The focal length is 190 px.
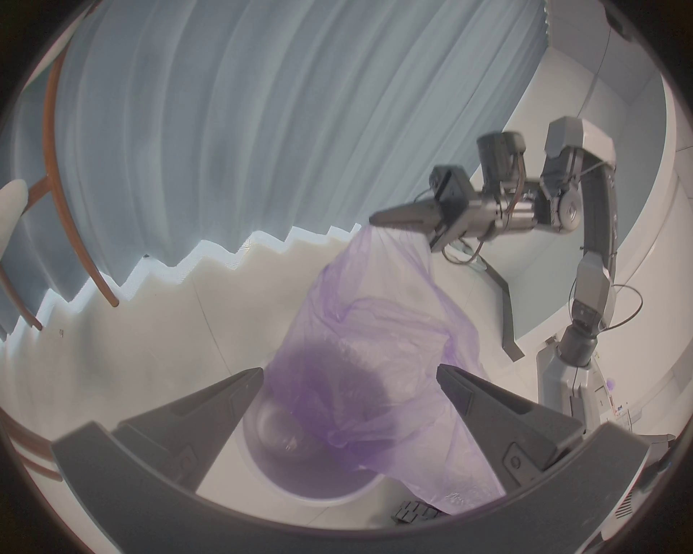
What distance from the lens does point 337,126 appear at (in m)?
0.55

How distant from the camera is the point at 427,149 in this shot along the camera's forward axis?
34.87 inches

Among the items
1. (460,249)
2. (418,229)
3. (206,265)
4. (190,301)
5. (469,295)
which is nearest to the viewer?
(418,229)

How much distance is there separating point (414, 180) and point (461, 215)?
1.12m

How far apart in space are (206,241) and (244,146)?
401mm

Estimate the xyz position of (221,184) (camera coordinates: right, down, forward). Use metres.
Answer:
(-0.355, -0.265, 0.436)

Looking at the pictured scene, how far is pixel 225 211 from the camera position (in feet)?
1.61

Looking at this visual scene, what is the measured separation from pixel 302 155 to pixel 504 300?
1888 mm

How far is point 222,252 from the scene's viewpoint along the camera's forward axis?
2.056 ft

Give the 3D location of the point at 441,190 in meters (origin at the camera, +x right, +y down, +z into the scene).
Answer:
(0.103, -0.094, 0.178)

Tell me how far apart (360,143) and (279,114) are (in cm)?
30.1

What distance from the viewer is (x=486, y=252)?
1.67 metres

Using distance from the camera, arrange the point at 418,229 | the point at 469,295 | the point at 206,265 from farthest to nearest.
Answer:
the point at 469,295, the point at 206,265, the point at 418,229

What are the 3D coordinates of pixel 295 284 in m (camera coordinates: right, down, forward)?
(-0.188, 0.022, 0.670)

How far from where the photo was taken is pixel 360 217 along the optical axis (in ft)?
3.49

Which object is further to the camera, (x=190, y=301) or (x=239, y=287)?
(x=239, y=287)

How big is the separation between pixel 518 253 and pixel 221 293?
2.32 m

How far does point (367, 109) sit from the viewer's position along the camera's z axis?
50.3cm

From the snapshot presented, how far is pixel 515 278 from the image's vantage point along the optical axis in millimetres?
1514

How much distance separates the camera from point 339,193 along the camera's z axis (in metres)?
0.74

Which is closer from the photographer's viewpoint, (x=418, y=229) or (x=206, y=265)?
(x=418, y=229)

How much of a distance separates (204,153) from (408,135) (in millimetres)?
852

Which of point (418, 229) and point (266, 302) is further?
point (266, 302)
